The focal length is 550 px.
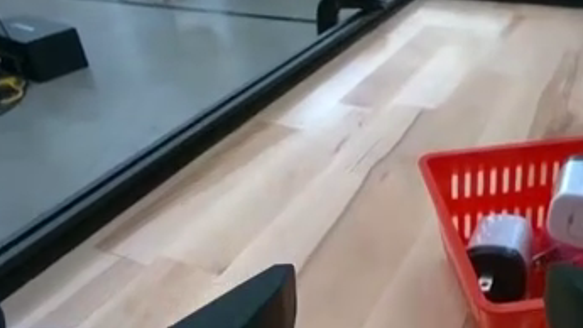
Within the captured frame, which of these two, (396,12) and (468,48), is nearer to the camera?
(468,48)

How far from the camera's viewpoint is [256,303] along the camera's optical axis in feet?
0.28

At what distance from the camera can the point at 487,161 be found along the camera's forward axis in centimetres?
27.6

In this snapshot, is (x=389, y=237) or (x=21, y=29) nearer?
(x=389, y=237)

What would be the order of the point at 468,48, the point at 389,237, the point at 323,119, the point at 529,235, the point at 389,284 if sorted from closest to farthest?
1. the point at 529,235
2. the point at 389,284
3. the point at 389,237
4. the point at 323,119
5. the point at 468,48

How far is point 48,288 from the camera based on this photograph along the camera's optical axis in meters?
0.32

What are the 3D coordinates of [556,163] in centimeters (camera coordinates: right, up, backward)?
(14.2, 0.1, -27.6)

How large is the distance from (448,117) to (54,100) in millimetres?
2544

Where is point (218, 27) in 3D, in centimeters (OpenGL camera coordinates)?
(-40.7, 79.0, -332.9)

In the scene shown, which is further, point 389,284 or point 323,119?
point 323,119

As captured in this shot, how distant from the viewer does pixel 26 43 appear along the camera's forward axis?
2865 mm

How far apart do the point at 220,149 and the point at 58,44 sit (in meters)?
2.81

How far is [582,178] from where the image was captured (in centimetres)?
22.8

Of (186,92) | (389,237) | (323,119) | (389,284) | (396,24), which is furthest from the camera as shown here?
(186,92)

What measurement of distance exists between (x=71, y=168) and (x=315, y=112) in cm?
184.3

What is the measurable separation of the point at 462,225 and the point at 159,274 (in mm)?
169

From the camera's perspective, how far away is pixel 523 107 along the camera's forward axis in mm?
432

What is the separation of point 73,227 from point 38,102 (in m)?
2.55

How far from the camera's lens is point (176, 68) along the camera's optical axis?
284.1 centimetres

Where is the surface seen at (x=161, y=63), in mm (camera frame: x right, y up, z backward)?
(-644, 507, -2930)

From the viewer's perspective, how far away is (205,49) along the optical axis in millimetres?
3039

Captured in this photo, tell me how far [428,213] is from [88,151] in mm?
2061

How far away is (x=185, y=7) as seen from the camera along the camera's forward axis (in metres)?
3.77
